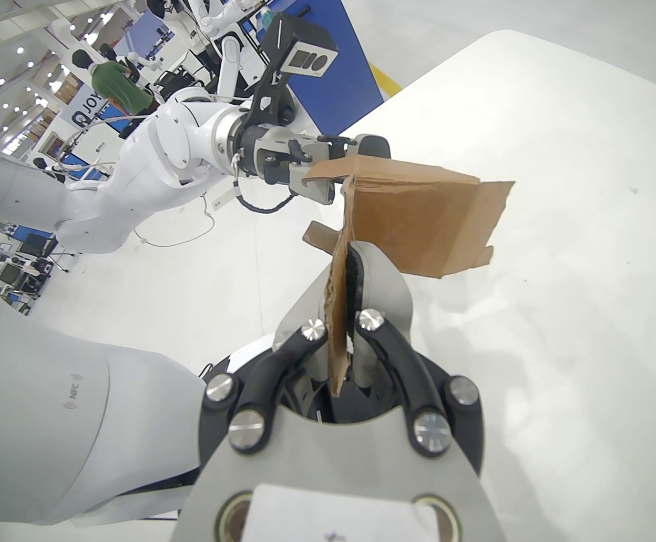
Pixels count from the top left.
Question: What's the range from the camera to pixel <139, 109> in centimeters? Number only.
Answer: 260.0

Question: Pixel <140, 339> or pixel <461, 348>, which one's closer?
Answer: pixel <461, 348>

Question: For pixel <557, 489> and pixel <217, 63>, which is farther from the camera?
Answer: pixel <217, 63>

